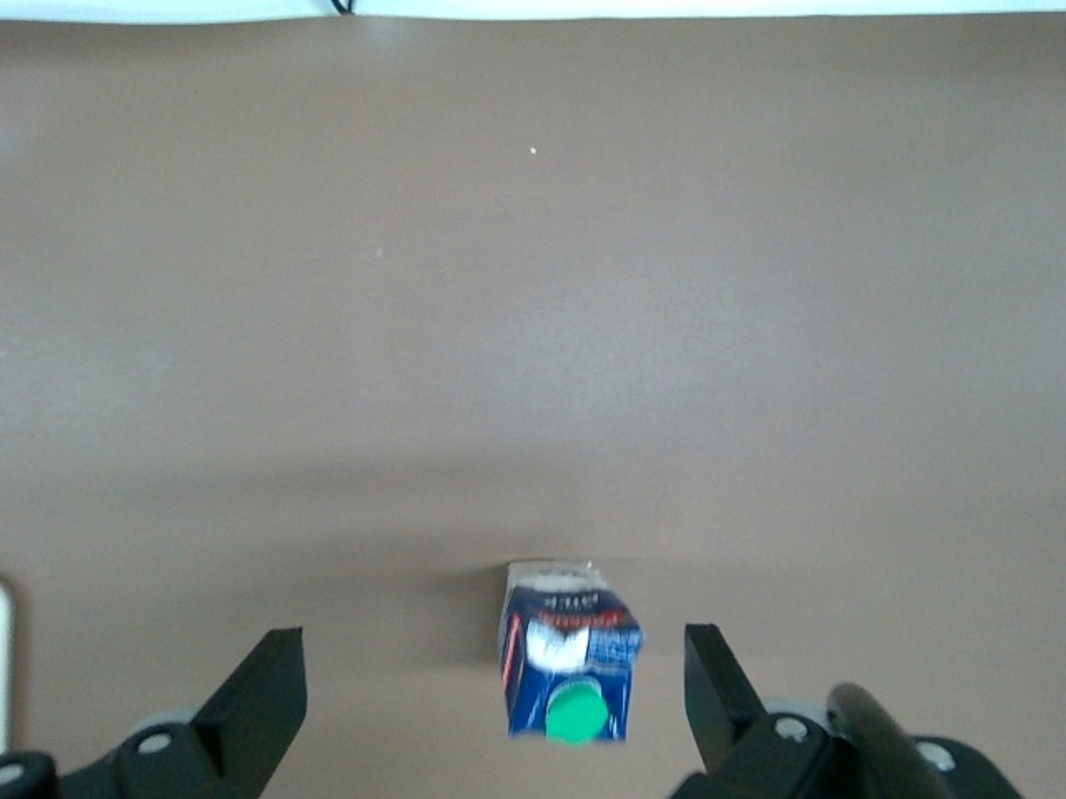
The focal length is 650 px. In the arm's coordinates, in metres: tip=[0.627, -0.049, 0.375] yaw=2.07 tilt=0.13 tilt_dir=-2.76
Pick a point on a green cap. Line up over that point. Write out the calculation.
Green cap: pixel (575, 719)
Where the gripper would land: (513, 479)
Gap right in the image ≈ 0.035 m
Gap up in the image ≈ -0.111 m
Image right, in the arm's axes = (cos(yaw), sin(yaw)) = (cos(2.07), sin(2.07)) = (-0.479, 0.878)
Image up, in the arm's axes = (-sin(yaw), cos(yaw)) = (-0.878, -0.479)
Move = gap right · image right + gap up · image up = 0.035 · (-0.479, 0.878) + (-0.111) · (-0.878, -0.479) = (0.081, 0.084) m
Target = tip + move = (0.627, -0.049) + (0.081, 0.084) = (0.708, 0.035) m
Length of the move = √(0.081² + 0.084²) = 0.117 m
Lined up already (within 0.02 m)? 0.117 ≥ 0.02, so no
